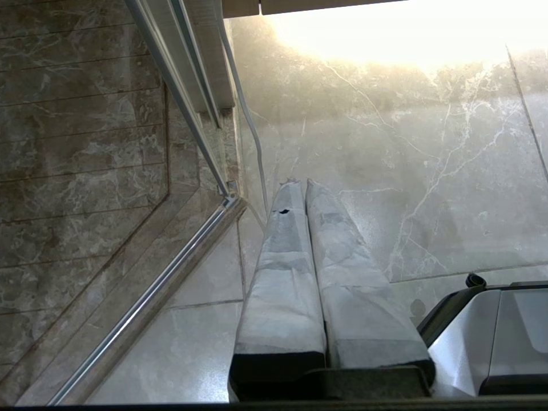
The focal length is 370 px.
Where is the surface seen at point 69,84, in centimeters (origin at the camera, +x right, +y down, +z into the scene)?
(-41.2, -24.2, 73.2)

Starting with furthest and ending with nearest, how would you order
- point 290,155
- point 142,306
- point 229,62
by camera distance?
point 290,155
point 142,306
point 229,62

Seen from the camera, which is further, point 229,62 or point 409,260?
point 409,260

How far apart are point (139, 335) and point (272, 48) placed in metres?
0.609

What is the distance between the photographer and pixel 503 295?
1.313 ft

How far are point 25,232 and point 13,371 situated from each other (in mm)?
230

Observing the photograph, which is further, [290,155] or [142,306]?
[290,155]

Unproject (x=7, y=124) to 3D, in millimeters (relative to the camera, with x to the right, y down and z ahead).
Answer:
(-521, -158, 710)

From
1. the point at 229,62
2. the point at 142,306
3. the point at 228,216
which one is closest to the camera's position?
the point at 229,62

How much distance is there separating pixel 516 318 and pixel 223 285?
0.427 meters

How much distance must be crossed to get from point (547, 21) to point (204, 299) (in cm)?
89.8

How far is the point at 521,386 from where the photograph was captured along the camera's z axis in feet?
1.250

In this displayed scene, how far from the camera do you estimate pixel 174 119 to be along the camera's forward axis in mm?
713

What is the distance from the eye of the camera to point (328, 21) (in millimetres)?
786

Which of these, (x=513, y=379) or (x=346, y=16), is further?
(x=346, y=16)

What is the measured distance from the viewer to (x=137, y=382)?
0.594m

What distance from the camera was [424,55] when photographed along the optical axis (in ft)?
2.504

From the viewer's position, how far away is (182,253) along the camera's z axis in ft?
2.025

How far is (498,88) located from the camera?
0.742m

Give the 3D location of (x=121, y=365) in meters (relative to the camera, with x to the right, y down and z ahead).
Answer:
(-0.255, 0.265, 0.601)

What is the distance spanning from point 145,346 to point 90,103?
0.476m

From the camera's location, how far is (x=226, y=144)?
0.679 metres

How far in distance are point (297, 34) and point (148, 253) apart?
21.11 inches
